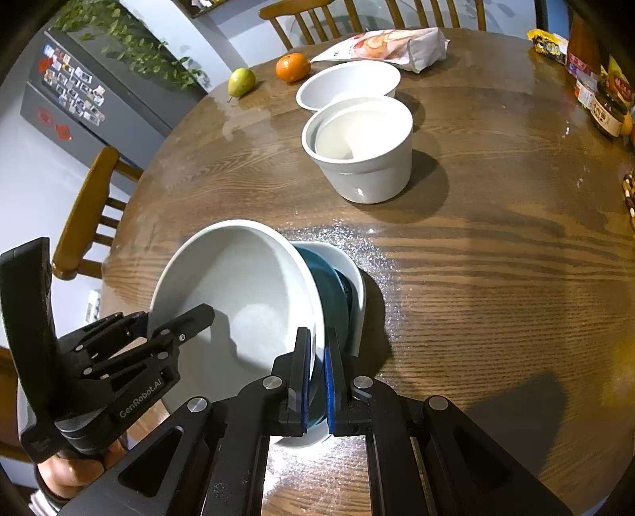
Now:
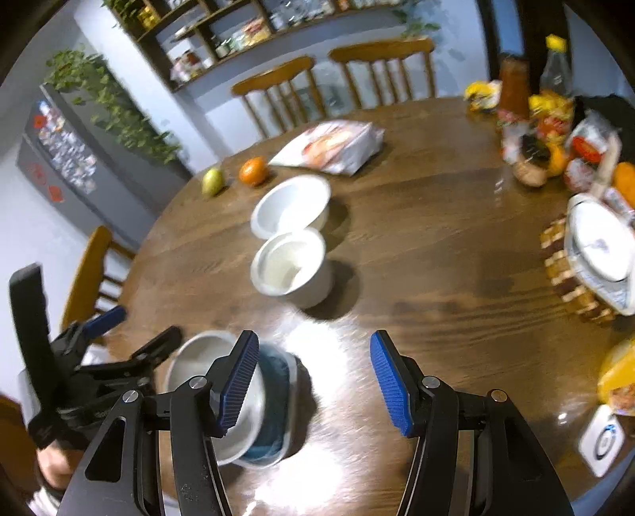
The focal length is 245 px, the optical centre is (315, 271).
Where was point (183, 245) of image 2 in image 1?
[200, 148]
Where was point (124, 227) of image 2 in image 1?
[137, 156]
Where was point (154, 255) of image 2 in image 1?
[165, 166]
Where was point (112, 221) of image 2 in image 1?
[124, 151]
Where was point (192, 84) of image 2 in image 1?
[214, 10]
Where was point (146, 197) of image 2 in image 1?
[161, 122]
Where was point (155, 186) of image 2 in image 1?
[171, 111]
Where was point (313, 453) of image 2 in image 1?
hidden
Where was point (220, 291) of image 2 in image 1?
[244, 187]
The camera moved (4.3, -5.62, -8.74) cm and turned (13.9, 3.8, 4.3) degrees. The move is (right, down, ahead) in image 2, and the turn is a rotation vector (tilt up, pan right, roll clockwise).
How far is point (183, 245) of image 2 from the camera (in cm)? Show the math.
Same point in image 1: (200, 148)
Lens distortion: too large to triangulate
Depth by eye ≈ 48.6 cm
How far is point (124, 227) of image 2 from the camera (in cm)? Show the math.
Same point in image 1: (137, 156)
Lens distortion: too large to triangulate
Depth by eye ≈ 118.6 cm
